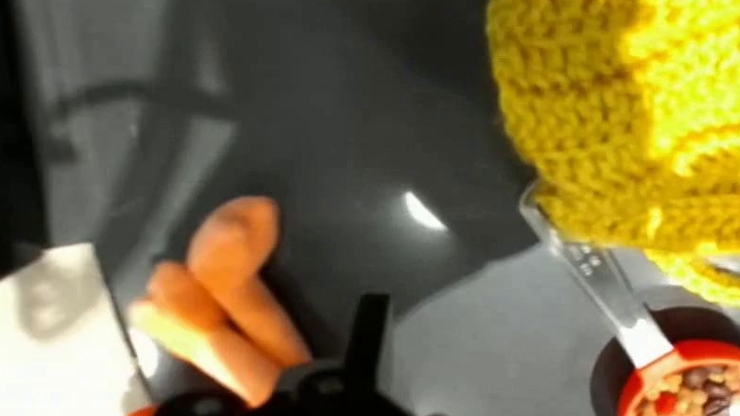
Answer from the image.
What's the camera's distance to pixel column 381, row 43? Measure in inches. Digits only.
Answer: 9.1
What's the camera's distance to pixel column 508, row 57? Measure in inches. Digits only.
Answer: 7.2
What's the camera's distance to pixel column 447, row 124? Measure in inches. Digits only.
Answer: 9.2
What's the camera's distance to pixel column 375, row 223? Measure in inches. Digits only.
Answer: 9.8
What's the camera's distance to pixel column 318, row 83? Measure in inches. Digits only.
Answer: 9.3
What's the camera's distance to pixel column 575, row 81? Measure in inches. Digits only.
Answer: 7.1
